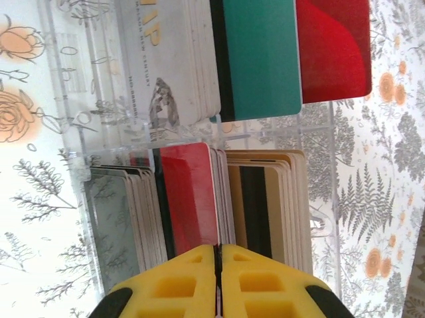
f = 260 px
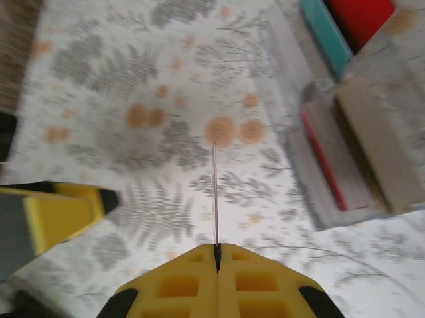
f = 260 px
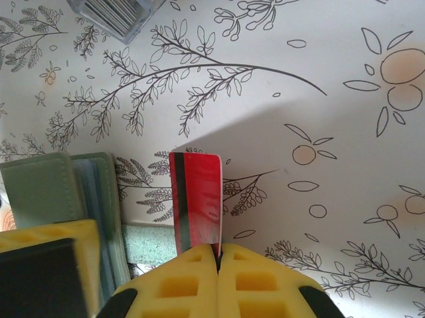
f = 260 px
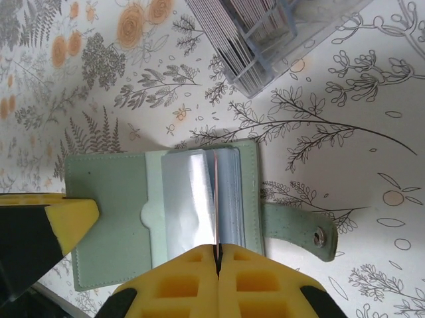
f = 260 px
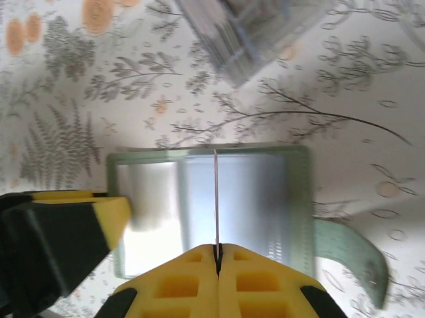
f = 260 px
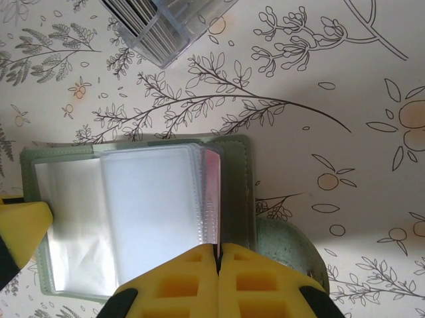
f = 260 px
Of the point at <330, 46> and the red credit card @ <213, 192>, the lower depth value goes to the point at <330, 46>.
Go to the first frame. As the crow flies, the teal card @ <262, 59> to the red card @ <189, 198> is 6.6 cm.
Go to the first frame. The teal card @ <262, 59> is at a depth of 10.9 cm.
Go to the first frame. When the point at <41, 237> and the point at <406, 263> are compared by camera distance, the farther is the point at <406, 263>.
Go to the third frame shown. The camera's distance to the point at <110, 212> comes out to 13.8 cm.
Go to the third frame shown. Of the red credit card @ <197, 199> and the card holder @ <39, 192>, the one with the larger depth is the card holder.
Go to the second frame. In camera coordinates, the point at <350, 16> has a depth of 17.4 cm.
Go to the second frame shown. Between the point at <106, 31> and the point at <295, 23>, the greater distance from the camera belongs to the point at <106, 31>.
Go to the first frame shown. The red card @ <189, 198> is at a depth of 10.6 cm.
